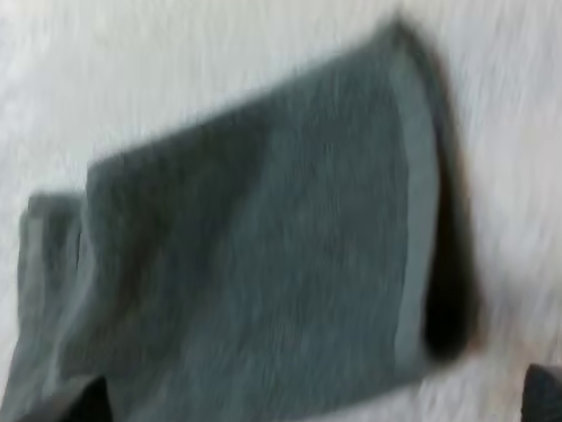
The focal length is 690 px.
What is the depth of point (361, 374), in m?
0.28
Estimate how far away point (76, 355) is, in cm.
36.6
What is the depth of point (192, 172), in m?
0.33
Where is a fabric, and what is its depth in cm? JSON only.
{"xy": [237, 269], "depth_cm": 32.3}
